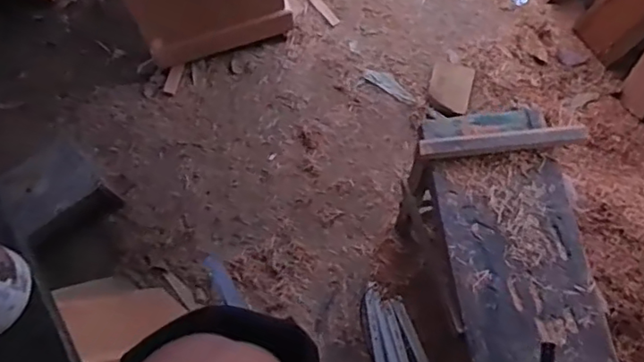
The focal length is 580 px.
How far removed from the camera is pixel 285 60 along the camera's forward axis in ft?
6.259

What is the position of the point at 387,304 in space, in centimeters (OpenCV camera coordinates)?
(18.2, 33.5, 157.9)

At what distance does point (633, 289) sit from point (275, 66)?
1.231 meters

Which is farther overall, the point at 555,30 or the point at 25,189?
the point at 555,30

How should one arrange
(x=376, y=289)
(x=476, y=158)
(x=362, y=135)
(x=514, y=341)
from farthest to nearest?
1. (x=362, y=135)
2. (x=376, y=289)
3. (x=476, y=158)
4. (x=514, y=341)

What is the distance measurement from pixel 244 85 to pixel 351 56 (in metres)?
0.359

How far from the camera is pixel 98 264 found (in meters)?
1.771

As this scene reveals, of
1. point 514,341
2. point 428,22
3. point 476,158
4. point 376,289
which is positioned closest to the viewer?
point 514,341

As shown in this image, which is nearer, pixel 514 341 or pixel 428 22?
pixel 514 341

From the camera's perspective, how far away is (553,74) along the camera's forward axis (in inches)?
69.85

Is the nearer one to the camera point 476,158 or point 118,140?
point 476,158

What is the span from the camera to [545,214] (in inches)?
44.10

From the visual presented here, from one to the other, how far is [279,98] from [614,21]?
1.063 meters

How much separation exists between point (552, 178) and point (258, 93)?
3.331 feet

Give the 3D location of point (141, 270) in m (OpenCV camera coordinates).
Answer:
(-0.489, 0.242, 1.629)

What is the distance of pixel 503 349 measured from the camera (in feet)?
3.371

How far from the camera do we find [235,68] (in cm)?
191.6

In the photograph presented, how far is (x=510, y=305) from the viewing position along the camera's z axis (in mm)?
1053

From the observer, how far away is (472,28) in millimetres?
1874

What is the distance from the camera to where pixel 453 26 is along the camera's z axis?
6.402 ft

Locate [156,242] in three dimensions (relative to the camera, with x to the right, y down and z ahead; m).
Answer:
(-0.476, 0.175, 1.716)

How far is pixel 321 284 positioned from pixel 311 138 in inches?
17.59

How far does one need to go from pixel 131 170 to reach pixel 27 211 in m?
0.321
